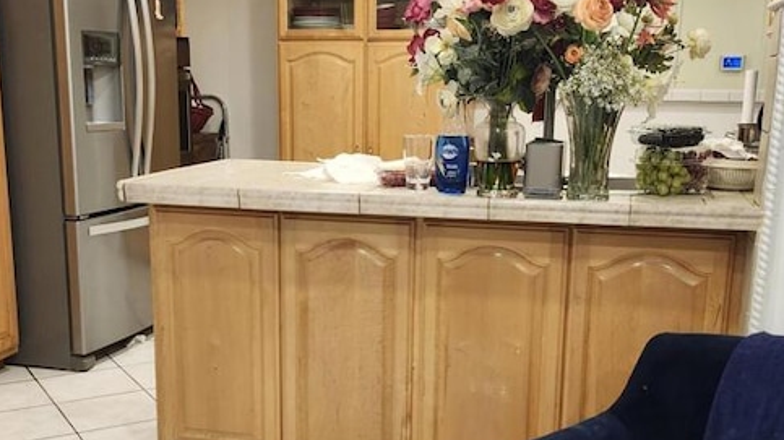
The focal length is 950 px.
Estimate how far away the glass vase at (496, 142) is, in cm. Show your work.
Opposite edges: (499, 101), (499, 195)
Real size ≈ 25.6 cm
Apparent size = 195 − 101 = 94 px
Distance from the camera = focal length × real size ÷ apparent size = 950 × 25.6 ÷ 94 = 258.7 cm
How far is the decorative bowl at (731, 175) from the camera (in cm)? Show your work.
Opposite edges: (705, 174), (756, 175)
Real size ≈ 14.1 cm
Apparent size = √((756 − 705)² + (175 − 174)²) = 51 px
Distance from the camera = focal length × real size ÷ apparent size = 950 × 14.1 ÷ 51 = 262.6 cm
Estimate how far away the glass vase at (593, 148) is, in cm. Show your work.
Opposite edges: (593, 102), (593, 200)
Real size ≈ 25.4 cm
Apparent size = 200 − 102 = 98 px
Distance from the camera = focal length × real size ÷ apparent size = 950 × 25.4 ÷ 98 = 246.2 cm
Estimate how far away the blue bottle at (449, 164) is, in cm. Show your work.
Opposite edges: (452, 134), (450, 194)
Real size ≈ 16.4 cm
Apparent size = √((452 − 450)² + (194 − 134)²) = 60 px
Distance from the camera = focal length × real size ÷ apparent size = 950 × 16.4 ÷ 60 = 259.7 cm
